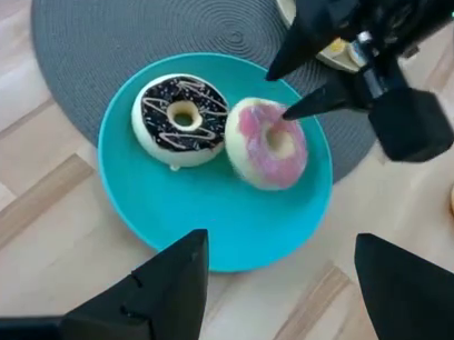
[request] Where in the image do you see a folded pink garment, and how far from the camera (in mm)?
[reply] Not in frame
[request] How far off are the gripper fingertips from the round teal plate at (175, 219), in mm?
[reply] 185
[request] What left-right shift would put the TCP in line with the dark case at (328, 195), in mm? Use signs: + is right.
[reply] Not found
